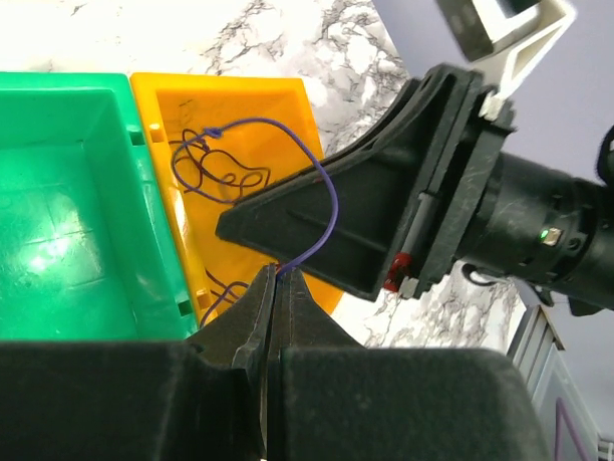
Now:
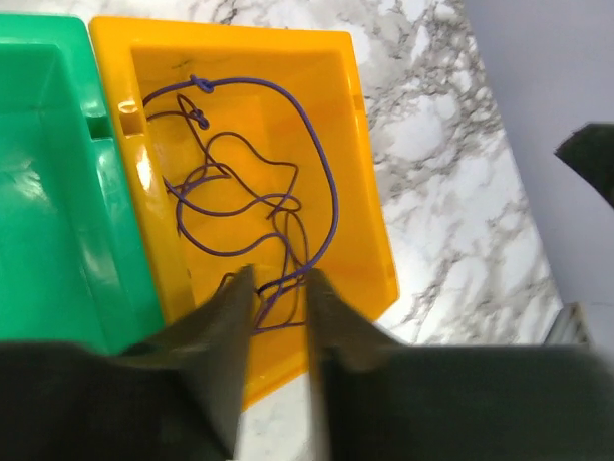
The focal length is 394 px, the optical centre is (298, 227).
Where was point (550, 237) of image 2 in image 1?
hidden
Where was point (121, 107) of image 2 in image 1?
[151, 126]
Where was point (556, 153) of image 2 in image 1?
moved
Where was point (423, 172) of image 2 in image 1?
hidden
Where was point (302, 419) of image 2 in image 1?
hidden
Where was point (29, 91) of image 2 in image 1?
[84, 125]
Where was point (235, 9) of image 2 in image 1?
[220, 70]
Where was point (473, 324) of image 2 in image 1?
[440, 320]
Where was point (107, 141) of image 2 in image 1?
[142, 147]
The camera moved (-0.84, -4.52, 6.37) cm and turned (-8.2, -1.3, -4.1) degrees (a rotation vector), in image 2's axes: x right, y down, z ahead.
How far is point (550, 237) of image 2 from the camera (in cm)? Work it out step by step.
Same point in image 1: hidden, so can't triangulate
Depth ≈ 49.7 cm
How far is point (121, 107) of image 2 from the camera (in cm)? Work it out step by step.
Same point in image 1: (151, 126)
Lens distortion: small
Without the rotation = (151, 126) rotated by (8.2, 1.3, 4.1) degrees = (164, 54)
Shift in y = 54 − 107 = -53 px
Pixels from centre = 54 − 227 = -173 px
Depth = (focal length × move down − pixels from centre × move ahead) ÷ shift = (394 × (-4.52) − (-173) × 6.37) ÷ (-53) = (-1780.88 − (-1102.01)) ÷ (-53) = -678.87 ÷ (-53) = 12.8 cm
